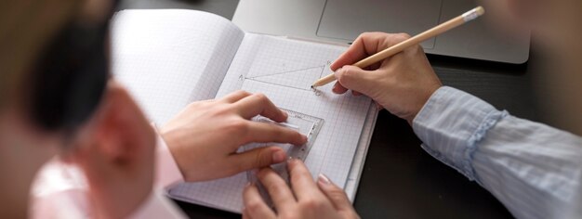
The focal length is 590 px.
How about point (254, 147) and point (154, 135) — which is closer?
point (154, 135)

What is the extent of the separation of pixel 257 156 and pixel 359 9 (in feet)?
1.11

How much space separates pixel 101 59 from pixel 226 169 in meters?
0.38

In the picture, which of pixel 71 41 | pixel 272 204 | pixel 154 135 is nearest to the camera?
pixel 71 41

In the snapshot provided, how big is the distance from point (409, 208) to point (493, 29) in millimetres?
336

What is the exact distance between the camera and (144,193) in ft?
1.66

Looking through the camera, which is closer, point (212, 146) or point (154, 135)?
point (154, 135)

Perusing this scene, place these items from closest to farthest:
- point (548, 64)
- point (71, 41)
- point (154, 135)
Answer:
point (71, 41) < point (154, 135) < point (548, 64)

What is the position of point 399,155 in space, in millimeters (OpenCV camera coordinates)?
(140, 60, 766)

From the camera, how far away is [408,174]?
0.74 meters

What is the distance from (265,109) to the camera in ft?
2.56

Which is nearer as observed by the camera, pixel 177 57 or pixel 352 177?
pixel 352 177

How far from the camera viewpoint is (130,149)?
1.52 feet

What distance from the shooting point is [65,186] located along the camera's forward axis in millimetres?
663

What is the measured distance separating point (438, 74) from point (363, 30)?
0.45 feet

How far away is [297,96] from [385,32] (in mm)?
181

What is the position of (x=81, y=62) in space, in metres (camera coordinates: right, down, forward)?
(-0.12, -0.03, 0.35)

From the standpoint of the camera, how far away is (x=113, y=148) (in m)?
0.45

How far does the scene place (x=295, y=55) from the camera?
888mm

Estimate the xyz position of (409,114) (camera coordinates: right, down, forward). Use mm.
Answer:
(157, 7, 782)

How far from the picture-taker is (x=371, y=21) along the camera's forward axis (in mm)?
920

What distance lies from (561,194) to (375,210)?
0.21 meters

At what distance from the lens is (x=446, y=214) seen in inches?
27.6
